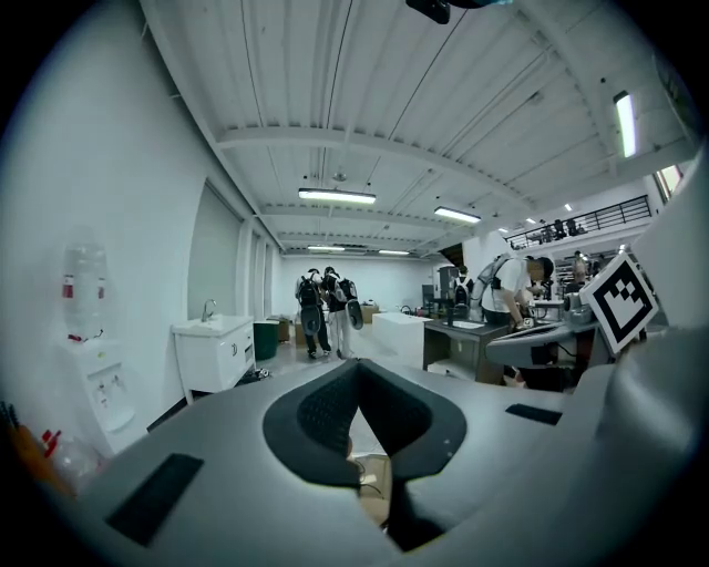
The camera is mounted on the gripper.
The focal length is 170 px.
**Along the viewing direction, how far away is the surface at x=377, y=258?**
About 563.6 centimeters.

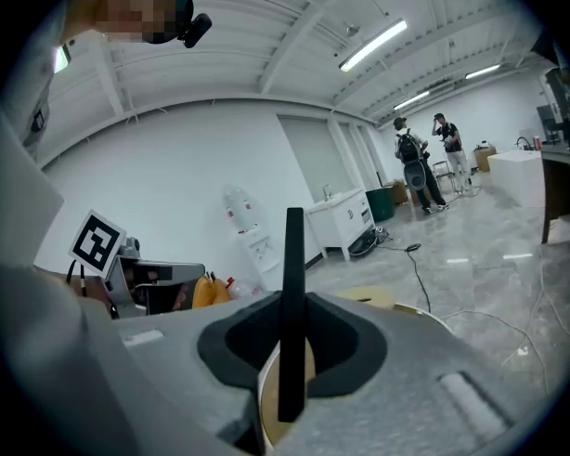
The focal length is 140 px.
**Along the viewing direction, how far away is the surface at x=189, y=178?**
About 135.8 centimeters.

